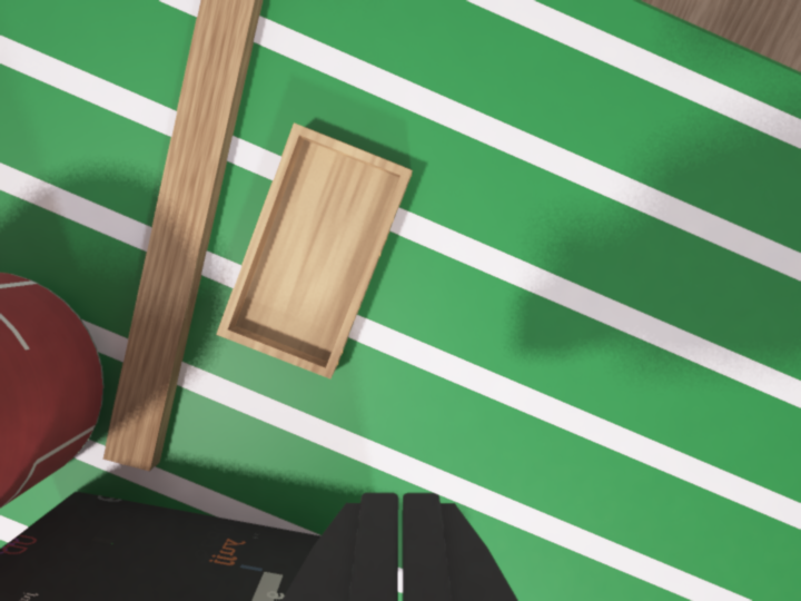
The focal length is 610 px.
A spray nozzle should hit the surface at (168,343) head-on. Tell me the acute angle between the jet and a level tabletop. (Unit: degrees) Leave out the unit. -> 90
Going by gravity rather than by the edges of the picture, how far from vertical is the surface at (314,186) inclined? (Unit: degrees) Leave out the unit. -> 90
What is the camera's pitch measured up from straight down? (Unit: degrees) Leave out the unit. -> 6
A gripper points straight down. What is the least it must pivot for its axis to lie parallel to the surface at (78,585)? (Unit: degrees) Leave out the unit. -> 0
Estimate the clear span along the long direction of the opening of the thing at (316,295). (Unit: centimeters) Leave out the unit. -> 6.6
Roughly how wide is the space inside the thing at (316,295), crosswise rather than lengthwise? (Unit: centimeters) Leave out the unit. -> 3.4
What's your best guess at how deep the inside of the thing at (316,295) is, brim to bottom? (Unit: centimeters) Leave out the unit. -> 0.9
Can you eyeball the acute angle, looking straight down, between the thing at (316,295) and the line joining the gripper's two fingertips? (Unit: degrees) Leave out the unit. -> 69
